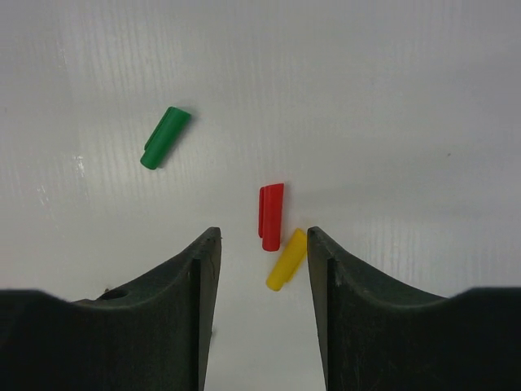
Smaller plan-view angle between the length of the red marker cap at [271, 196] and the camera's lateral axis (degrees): 87
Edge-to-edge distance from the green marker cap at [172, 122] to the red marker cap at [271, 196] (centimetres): 5.7
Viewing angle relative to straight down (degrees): 12
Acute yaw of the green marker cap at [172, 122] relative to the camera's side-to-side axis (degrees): 53
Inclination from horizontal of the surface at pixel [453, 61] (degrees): 0
